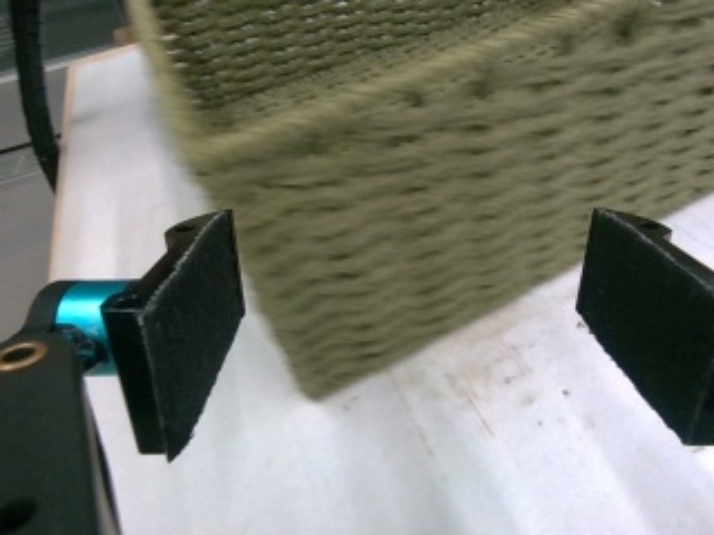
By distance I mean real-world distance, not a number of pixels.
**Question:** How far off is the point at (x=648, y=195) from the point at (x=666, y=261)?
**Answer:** About 0.158 metres.

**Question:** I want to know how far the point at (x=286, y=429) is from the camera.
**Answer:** The point at (x=286, y=429) sits about 0.189 metres away.

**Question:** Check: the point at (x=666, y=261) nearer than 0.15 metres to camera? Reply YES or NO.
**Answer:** YES.

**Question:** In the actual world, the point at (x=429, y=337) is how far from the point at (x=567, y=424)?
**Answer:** Estimated: 0.061 metres.

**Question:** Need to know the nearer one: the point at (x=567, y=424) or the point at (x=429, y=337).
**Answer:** The point at (x=567, y=424) sits closer.

